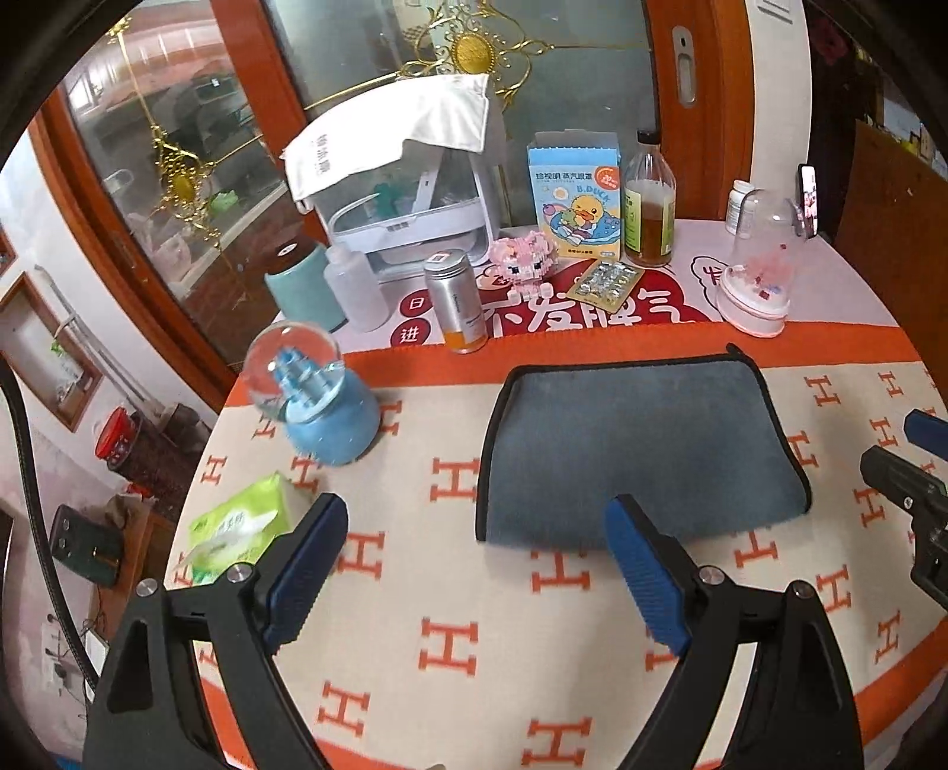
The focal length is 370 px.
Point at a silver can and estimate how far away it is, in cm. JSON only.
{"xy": [449, 273], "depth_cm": 34.8}
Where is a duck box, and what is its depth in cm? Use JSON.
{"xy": [574, 167], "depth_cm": 38.8}
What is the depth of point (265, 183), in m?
0.627
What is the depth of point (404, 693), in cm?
21.5
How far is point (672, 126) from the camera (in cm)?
41.8
